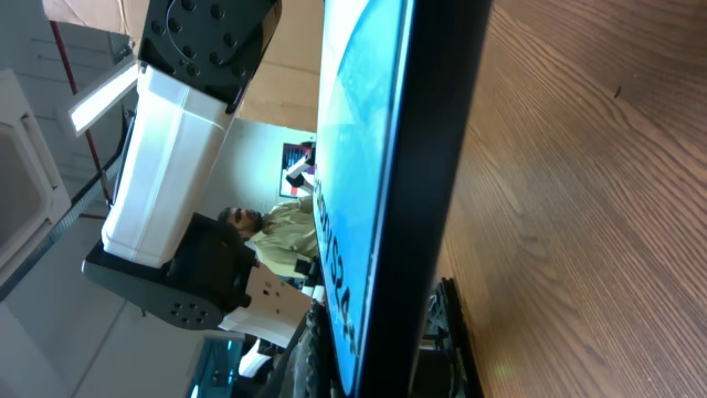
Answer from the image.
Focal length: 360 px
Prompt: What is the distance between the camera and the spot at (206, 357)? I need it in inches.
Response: 139 inches

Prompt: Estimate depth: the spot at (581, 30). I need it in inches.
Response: 15 inches

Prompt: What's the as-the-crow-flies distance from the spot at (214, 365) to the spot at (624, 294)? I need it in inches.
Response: 155 inches

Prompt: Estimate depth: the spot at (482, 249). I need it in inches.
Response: 20 inches

